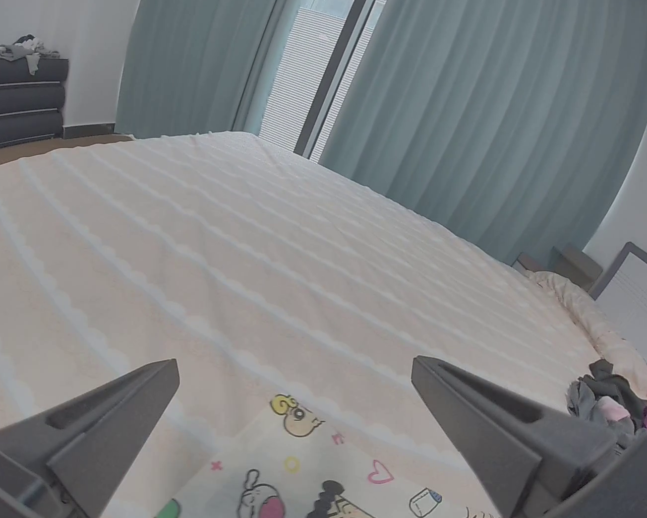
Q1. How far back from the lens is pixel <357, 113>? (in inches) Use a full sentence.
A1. The z-distance from the camera to pixel <357, 113> is 47.2 inches.

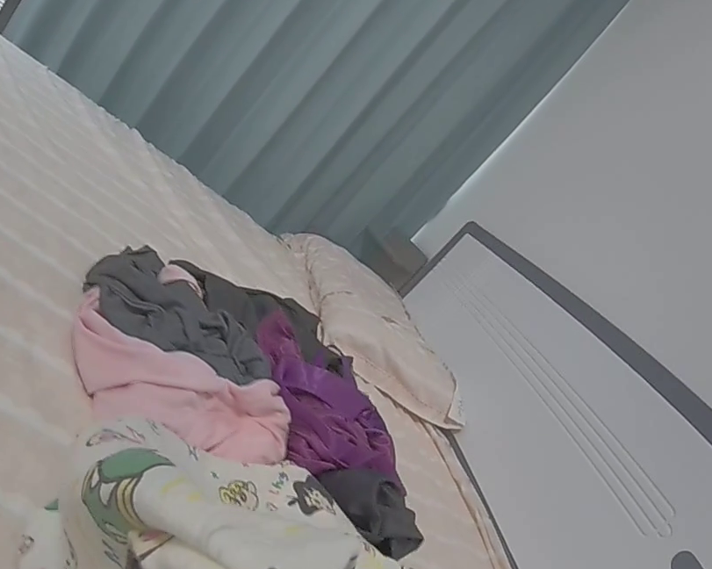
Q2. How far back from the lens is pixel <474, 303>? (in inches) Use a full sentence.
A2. The z-distance from the camera to pixel <474, 303> is 50.9 inches.

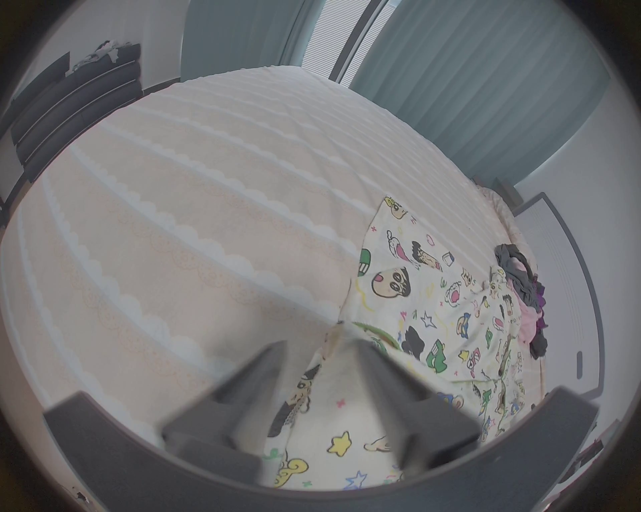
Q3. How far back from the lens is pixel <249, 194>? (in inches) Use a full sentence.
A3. The z-distance from the camera to pixel <249, 194> is 6.8 inches.

